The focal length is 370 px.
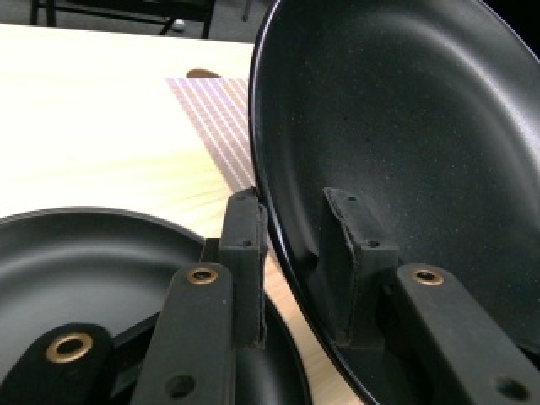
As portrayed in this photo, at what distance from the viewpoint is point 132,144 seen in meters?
0.301

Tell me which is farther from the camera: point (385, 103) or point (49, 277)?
point (49, 277)

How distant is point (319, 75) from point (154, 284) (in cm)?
15.0

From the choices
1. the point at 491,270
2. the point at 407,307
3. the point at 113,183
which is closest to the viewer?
the point at 407,307

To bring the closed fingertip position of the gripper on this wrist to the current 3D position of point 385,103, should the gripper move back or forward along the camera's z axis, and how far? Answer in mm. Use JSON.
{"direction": "forward", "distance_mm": 60}

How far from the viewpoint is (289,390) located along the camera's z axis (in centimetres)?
20.1

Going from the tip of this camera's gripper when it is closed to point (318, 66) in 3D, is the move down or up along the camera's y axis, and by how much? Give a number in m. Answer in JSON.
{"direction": "up", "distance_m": 0.064}

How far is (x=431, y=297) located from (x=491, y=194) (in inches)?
5.76

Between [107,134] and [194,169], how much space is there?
7.6cm

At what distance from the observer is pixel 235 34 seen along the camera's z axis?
5.775ft

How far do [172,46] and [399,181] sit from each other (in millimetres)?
349

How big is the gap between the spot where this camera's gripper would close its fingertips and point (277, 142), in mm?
28

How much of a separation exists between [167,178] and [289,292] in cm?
13.2

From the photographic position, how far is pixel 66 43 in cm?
34.4

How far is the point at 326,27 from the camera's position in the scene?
161 millimetres

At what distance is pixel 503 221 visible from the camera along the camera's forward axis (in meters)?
0.180

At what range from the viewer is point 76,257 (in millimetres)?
204

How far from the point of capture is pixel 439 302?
62mm

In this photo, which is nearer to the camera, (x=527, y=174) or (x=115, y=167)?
(x=527, y=174)

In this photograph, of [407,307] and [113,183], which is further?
[113,183]

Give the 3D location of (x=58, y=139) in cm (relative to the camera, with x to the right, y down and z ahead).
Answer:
(-16.1, -4.8, 27.3)

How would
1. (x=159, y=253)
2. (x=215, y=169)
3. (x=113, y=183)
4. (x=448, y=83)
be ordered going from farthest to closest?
(x=215, y=169)
(x=113, y=183)
(x=159, y=253)
(x=448, y=83)

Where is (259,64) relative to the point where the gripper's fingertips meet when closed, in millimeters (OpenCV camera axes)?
(-11, -52, 3)

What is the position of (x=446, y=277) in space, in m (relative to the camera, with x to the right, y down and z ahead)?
(0.033, 0.014, 0.069)

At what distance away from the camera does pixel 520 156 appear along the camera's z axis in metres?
0.196

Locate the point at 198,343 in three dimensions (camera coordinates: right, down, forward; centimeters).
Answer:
(-1.1, 2.1, 5.3)
